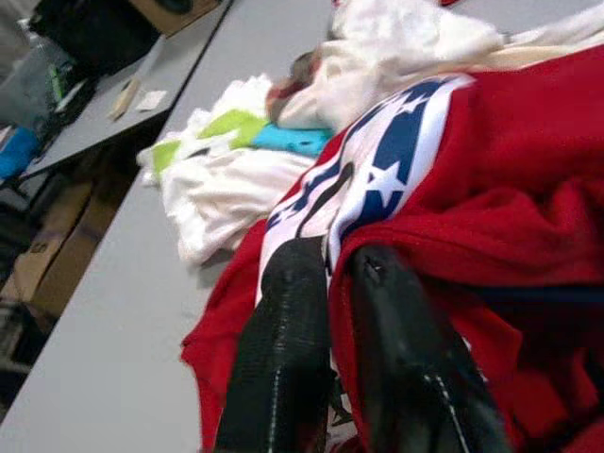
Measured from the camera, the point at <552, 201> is 9.7 centimetres away.
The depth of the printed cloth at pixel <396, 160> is 10.0 centimetres.
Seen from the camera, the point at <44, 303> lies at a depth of 111.3 centimetres.
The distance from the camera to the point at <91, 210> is 120.2 centimetres.
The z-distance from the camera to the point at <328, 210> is 11.2 centimetres.
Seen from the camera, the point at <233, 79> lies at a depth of 60.5 centimetres.
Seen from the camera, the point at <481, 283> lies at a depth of 9.1 centimetres.
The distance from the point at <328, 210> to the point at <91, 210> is 128.8 centimetres.
